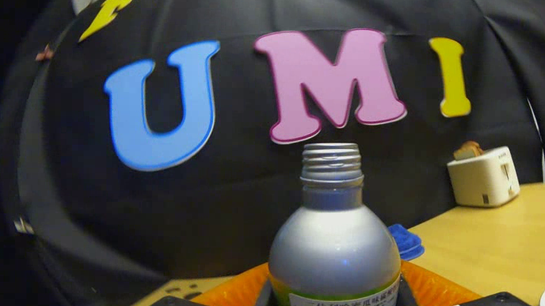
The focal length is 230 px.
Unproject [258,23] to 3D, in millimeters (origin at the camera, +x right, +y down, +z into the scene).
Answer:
(-52, -321, 435)

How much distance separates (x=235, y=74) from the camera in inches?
16.80

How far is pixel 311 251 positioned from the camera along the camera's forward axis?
0.252 ft

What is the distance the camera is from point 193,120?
1.361ft

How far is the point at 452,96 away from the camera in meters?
0.443

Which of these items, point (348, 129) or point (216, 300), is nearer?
point (216, 300)

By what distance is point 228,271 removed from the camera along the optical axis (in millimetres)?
432

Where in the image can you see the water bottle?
[333, 265]

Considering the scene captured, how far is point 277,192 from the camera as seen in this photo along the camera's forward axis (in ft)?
1.422

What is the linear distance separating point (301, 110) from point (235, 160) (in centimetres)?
16.5

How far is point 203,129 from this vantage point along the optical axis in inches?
16.38

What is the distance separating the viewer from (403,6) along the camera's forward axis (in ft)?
1.471

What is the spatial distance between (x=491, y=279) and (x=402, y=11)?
2.391ft

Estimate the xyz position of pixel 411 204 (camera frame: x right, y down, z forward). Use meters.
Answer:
(0.314, 0.139, 0.442)

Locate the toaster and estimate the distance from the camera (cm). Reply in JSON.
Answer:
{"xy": [483, 176], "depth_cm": 33.1}

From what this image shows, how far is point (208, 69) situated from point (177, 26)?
0.613ft

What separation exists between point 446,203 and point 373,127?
1.027 ft
